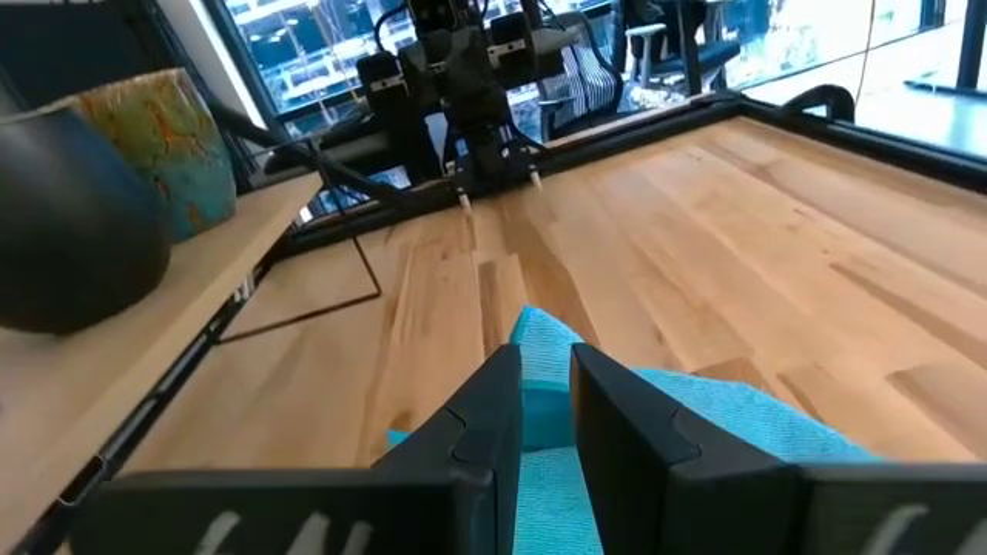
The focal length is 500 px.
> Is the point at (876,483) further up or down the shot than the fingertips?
down
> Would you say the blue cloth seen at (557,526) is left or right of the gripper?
right
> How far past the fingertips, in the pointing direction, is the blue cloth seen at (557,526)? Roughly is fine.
about 82 mm
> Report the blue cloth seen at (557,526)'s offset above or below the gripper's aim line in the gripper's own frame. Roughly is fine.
135 mm down
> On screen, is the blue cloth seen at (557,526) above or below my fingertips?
below
